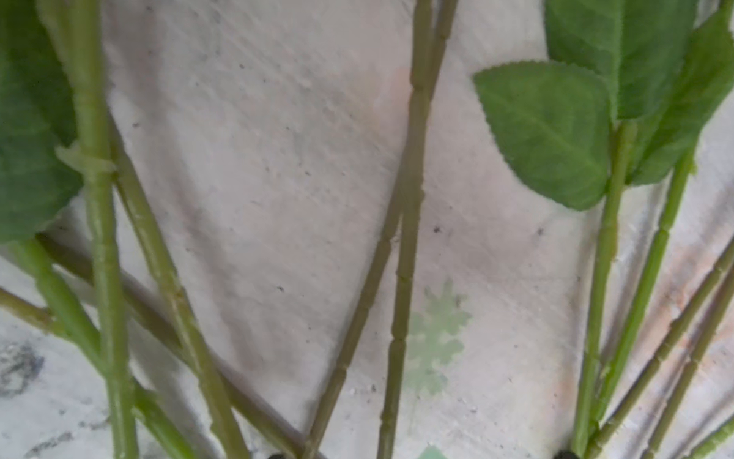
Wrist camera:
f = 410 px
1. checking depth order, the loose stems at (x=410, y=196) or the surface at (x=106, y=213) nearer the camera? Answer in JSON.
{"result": "surface at (x=106, y=213)"}
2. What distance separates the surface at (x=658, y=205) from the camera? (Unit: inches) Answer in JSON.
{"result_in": 5.2}
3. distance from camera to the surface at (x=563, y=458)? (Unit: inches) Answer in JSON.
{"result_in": 3.5}
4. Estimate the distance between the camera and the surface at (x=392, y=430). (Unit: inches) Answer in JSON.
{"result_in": 5.1}
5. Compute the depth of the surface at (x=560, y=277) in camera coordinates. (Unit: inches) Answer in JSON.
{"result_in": 5.1}
